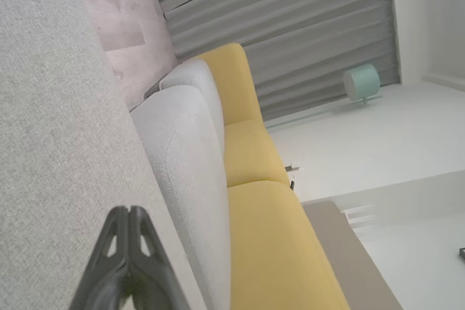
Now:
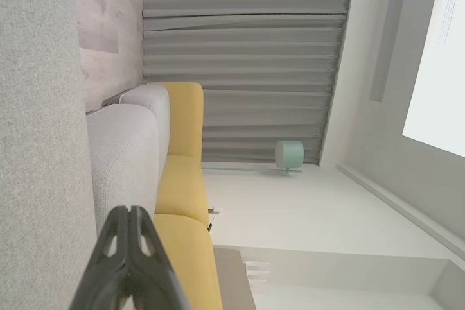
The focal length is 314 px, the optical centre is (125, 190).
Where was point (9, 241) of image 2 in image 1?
[82, 221]
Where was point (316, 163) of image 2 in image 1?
[396, 82]
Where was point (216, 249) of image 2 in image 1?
[305, 206]
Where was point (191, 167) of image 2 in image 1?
[254, 130]
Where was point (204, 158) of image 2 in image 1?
[266, 116]
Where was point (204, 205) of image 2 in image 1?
[279, 164]
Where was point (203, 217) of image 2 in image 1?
[282, 176]
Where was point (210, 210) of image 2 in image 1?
[288, 168]
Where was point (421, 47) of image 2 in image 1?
out of view
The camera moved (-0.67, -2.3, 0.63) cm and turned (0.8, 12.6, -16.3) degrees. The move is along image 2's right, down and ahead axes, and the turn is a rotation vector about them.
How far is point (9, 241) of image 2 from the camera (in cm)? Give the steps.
In image 1: (82, 221)
Lens distortion: small
With the camera's turn undone = (82, 221) rotated by (-0.8, -12.6, 16.3) degrees = (1, 203)
Shift in y = 203 - 241 = -38 px
Pixels from centre = 203 - 190 = 13 px
Depth = (focal length × move down - pixels from centre × move ahead) / shift = (314 × (-2.3) - 13 × 0.63) / (-38) = (-722.2 - 8.19) / (-38) = -730.39 / (-38) = 19.2 cm
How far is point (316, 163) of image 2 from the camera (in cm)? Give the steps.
In image 1: (396, 82)
Lens distortion: too large to triangulate
Estimated depth ≈ 361.3 cm
